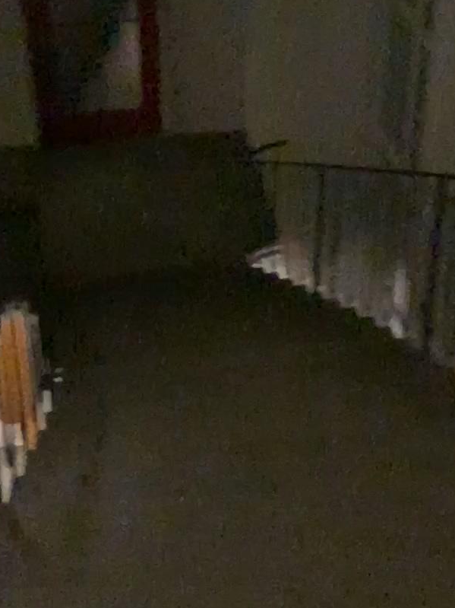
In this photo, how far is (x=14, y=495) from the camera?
3.21m

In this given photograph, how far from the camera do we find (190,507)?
302 cm

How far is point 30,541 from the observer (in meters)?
2.80

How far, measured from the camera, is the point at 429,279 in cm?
491

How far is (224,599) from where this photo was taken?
7.79 feet

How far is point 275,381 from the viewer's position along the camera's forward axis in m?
4.69

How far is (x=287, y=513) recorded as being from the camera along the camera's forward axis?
2.95 m
